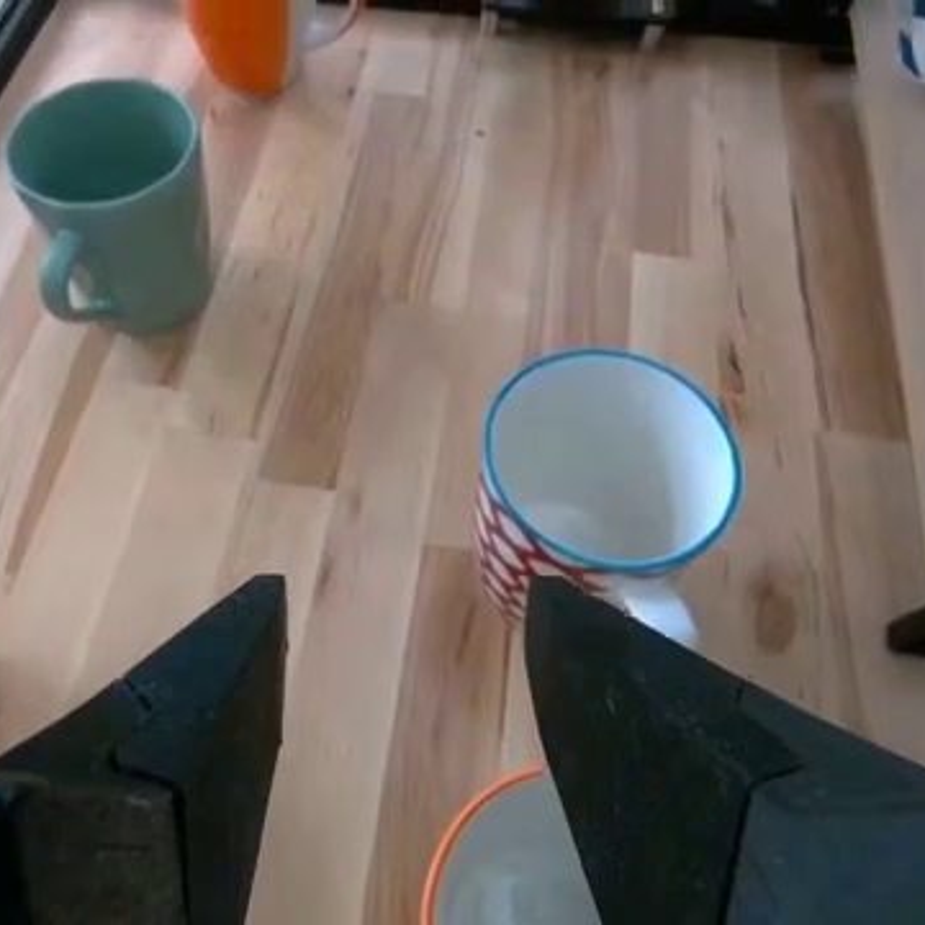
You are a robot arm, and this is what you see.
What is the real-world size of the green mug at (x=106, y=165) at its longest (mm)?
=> 118 mm
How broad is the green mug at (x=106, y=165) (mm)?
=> 75 mm
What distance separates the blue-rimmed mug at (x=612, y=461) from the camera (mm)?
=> 312 mm
